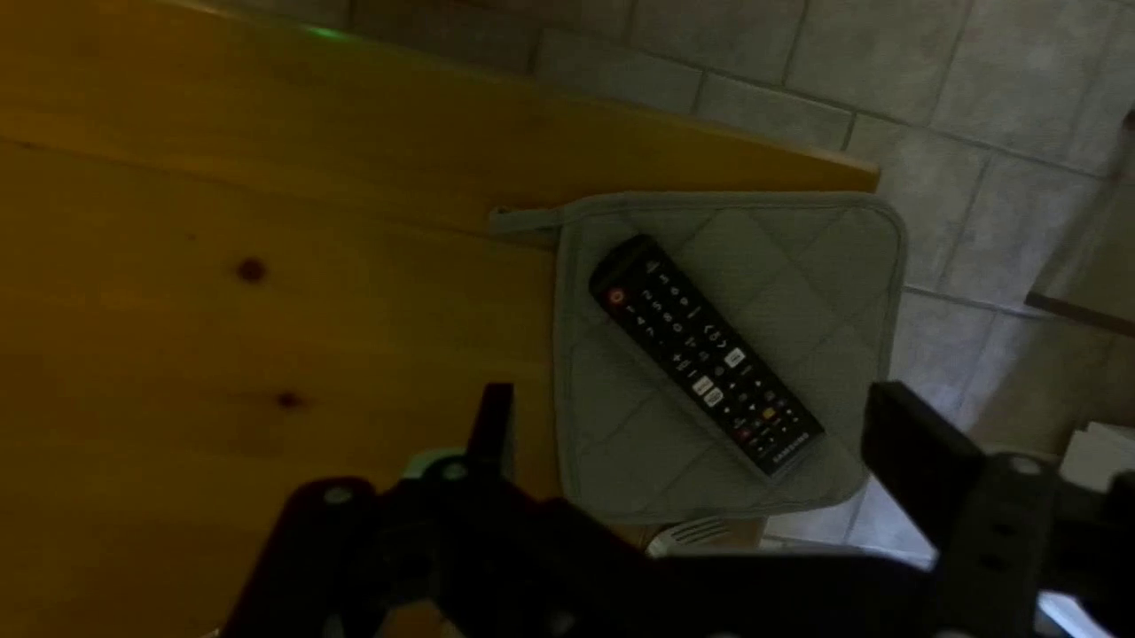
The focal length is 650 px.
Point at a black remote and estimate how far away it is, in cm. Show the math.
Pixel: (710, 362)
Edge pixels: (673, 381), (732, 328)
Apparent size = √((732 - 673)² + (381 - 328)²) = 79 px
True size ≈ 4.6 cm
Depth = focal length × true size / apparent size = 650 × 4.6 / 79 = 37.8 cm
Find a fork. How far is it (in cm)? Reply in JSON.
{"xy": [692, 532], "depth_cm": 43.4}
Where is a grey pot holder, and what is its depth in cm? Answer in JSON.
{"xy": [817, 266], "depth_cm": 39.2}
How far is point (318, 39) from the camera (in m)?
0.329
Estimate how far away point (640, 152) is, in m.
0.364
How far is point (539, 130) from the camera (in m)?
0.354
